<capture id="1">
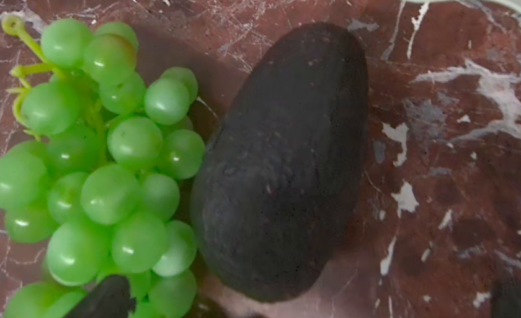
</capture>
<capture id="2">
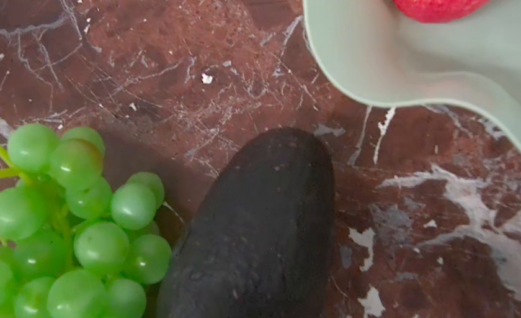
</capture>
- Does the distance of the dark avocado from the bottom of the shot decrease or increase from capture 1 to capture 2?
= decrease
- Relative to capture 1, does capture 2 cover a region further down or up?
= up
